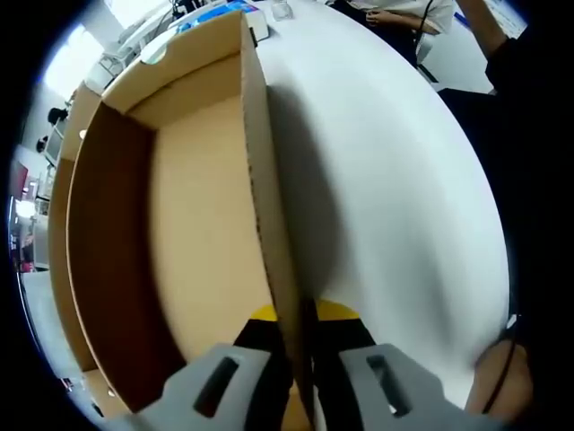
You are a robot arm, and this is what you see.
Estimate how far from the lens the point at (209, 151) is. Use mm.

145mm.

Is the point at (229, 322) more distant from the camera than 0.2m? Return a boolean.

False

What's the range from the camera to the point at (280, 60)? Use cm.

15.7cm.

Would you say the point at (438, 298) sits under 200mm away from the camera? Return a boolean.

True

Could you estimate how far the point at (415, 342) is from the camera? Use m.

0.111m.

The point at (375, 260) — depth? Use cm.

12.4cm.

